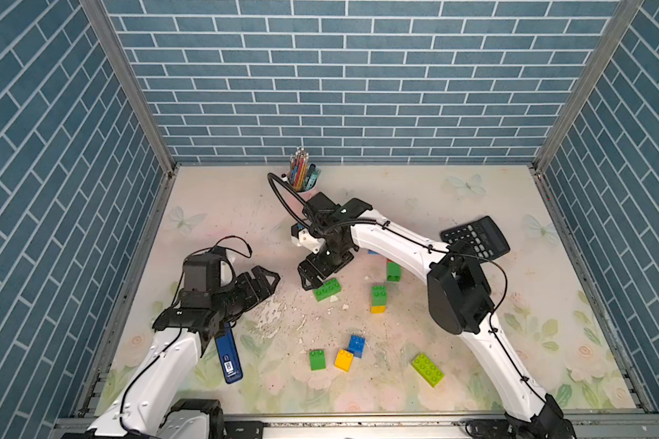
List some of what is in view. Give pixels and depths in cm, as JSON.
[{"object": "long lime lego brick", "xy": [424, 365], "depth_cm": 83.6}, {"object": "small blue lego", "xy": [357, 344], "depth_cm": 83.8}, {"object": "yellow lego", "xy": [343, 360], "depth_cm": 83.7}, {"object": "small green lego", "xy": [317, 356], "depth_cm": 83.8}]
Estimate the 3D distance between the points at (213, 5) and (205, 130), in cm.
38.8
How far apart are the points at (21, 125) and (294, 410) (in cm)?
73.8
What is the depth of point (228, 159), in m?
1.267
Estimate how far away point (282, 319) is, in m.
0.916
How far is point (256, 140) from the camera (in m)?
1.201
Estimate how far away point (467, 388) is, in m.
0.823
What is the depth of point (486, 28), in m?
0.933
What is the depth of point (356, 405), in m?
0.798
